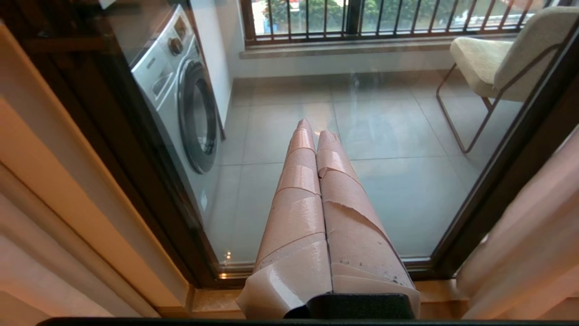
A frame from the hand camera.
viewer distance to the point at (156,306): 37.7 in.
